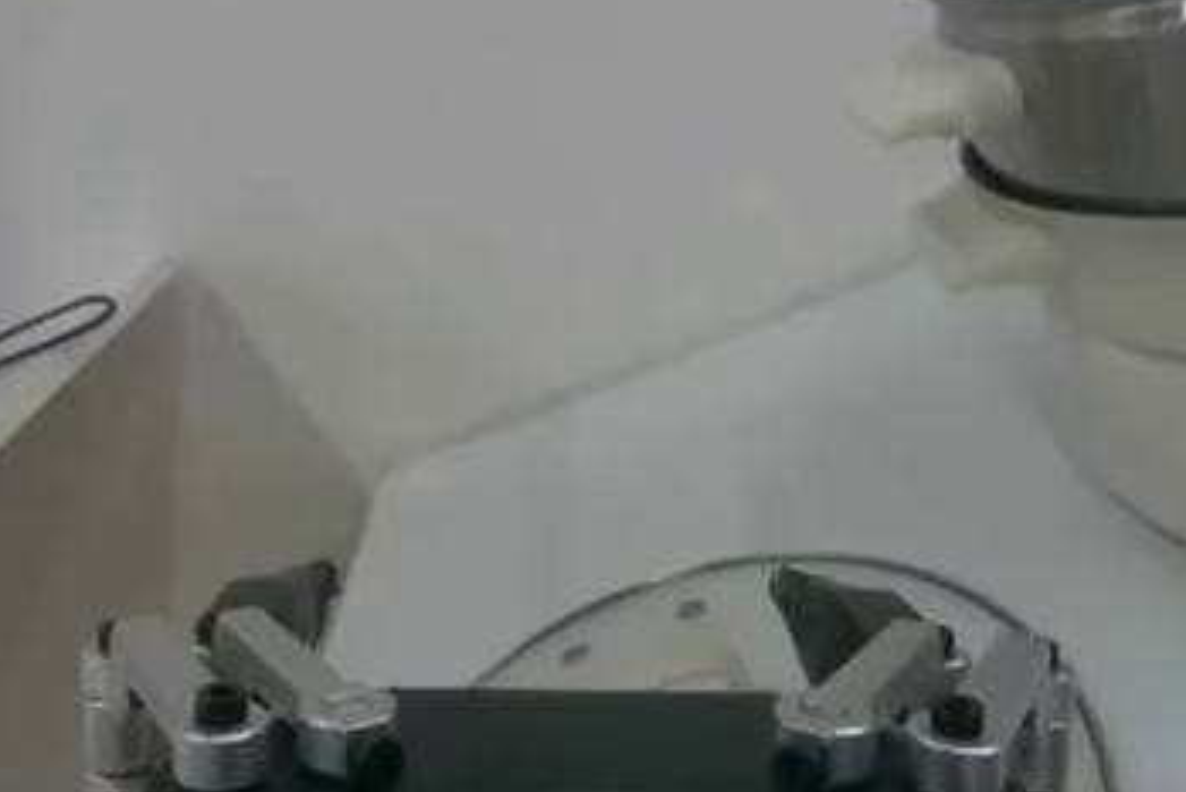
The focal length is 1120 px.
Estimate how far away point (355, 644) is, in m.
0.615
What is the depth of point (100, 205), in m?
0.766
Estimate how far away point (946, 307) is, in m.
0.659
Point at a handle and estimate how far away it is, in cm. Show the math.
Position in the image: (943, 96)
Opposite edges: (856, 97), (1011, 81)
Size in the image = sqrt((1011 - 856)**2 + (97 - 81)**2) = 156 px
Physical size ~ 5.5 cm
Distance from the camera = focal length * physical size / size in the image = 1120 * 5.5 / 156 = 39.5 cm
